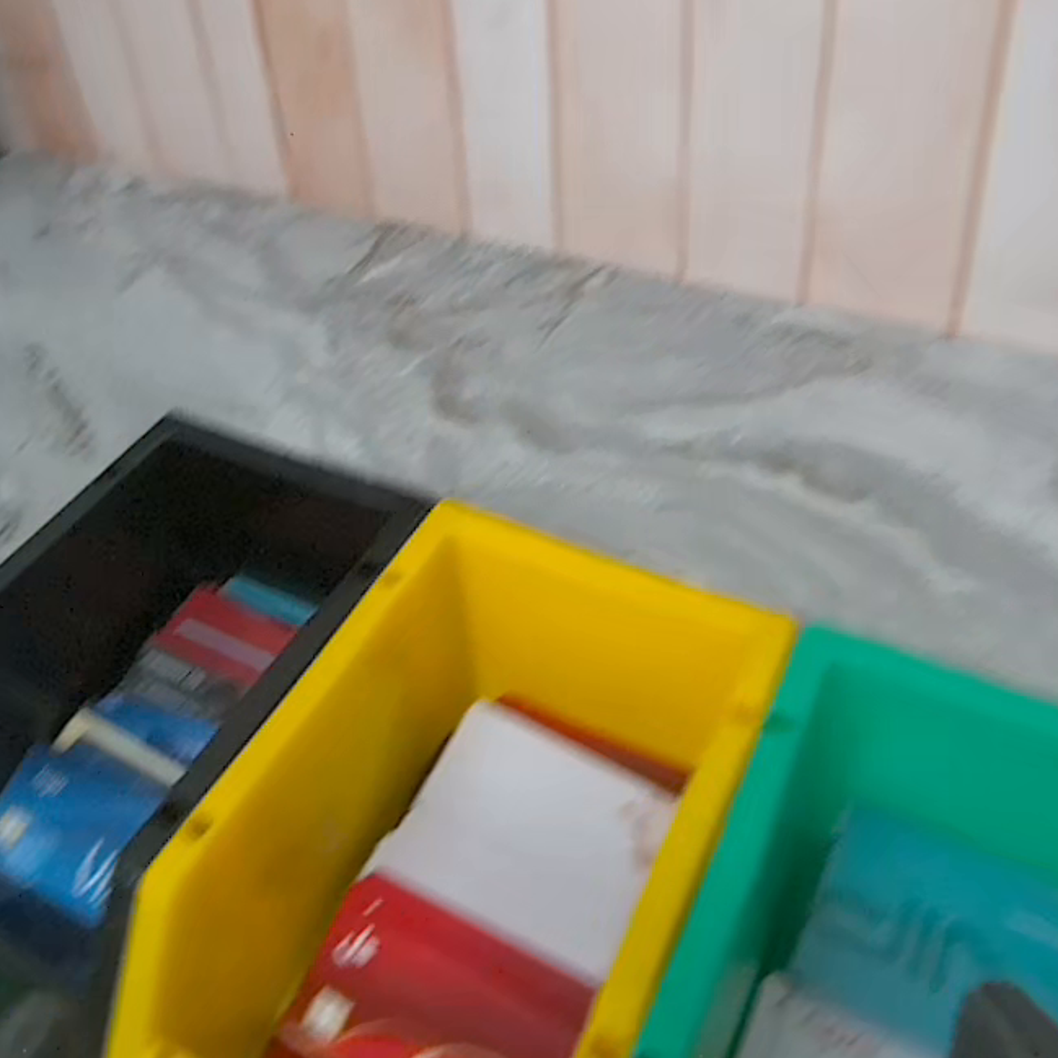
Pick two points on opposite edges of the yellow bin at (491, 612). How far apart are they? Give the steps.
Real size ≈ 12.1 cm
Opposite edges: (161, 856), (641, 1024)
Size in pixels = √((641 - 161)² + (1024 - 856)²) = 509 px
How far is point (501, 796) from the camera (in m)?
0.34
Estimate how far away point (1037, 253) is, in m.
0.52
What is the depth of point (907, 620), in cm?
40.1
